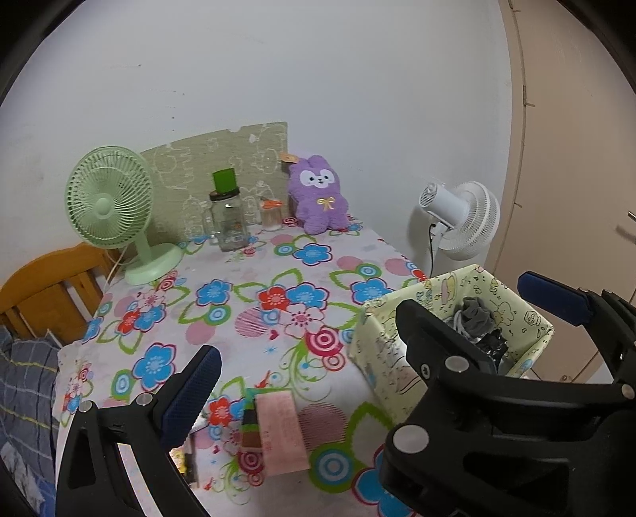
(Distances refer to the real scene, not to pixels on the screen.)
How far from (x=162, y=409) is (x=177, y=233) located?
26.92 inches

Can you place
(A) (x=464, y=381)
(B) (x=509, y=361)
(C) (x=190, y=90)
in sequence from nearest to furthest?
(A) (x=464, y=381)
(B) (x=509, y=361)
(C) (x=190, y=90)

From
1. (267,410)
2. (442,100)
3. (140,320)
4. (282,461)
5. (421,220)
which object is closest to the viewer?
(282,461)

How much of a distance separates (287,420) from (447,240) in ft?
2.506

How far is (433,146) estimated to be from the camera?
741mm

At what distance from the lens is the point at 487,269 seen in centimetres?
117.0

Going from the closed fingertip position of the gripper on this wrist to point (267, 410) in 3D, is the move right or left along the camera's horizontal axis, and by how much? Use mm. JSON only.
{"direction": "left", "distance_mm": 54}

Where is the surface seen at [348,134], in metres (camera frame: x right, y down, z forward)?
(0.081, -0.426, 0.636)

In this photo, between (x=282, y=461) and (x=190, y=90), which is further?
(x=190, y=90)

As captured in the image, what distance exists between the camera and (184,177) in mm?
544

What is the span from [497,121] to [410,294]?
115.6cm

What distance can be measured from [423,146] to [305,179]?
48.5 cm

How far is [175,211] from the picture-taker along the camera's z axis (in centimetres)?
58.1

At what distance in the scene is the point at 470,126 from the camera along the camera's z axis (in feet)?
2.399

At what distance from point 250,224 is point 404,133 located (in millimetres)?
587

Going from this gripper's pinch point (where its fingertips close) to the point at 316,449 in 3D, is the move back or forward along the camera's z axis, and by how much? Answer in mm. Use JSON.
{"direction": "forward", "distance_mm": 79}

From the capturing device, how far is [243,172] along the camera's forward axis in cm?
60.0

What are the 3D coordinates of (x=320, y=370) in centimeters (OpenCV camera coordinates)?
(0.0, 11.7, 29.5)

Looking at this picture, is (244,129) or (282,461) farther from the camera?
(244,129)

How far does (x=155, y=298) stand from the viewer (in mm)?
421

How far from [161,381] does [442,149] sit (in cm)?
105.7

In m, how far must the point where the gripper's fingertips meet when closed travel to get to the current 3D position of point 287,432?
0.135

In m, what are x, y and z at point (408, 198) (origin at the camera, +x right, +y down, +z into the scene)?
(0.326, -0.295, 0.832)

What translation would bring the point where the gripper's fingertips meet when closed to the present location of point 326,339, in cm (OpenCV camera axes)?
(0.8, 5.0, 20.6)

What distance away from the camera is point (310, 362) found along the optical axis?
0.306 m

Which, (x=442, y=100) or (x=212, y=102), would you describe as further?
(x=442, y=100)

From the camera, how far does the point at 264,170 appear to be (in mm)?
620
